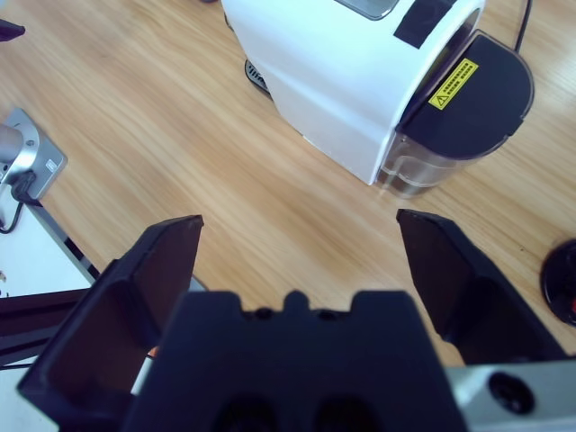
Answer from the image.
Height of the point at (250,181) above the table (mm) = 0
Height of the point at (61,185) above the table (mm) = 0
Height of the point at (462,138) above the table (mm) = 166
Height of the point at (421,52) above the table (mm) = 215
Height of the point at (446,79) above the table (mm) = 167
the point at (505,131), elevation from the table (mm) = 167
